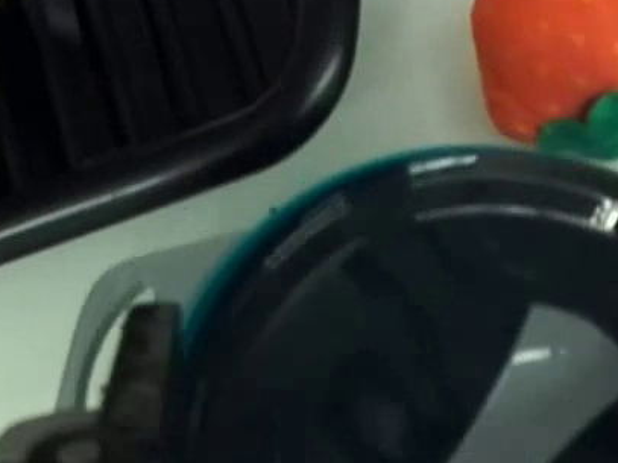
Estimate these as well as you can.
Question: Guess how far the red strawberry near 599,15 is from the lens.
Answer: Estimated at 23.2 cm.

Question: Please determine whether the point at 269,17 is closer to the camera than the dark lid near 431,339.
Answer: No

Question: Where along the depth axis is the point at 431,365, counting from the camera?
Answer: Estimated at 18.0 cm.

